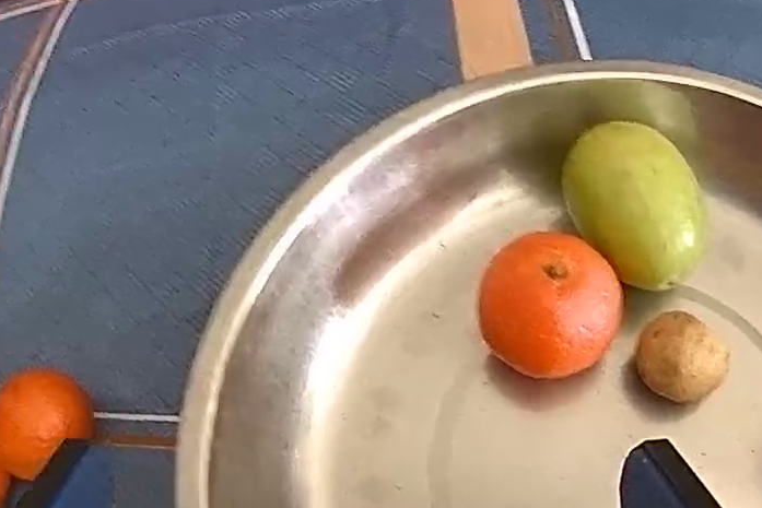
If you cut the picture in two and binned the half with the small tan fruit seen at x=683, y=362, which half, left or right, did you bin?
right
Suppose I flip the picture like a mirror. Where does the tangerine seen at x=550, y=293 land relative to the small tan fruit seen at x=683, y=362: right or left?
right
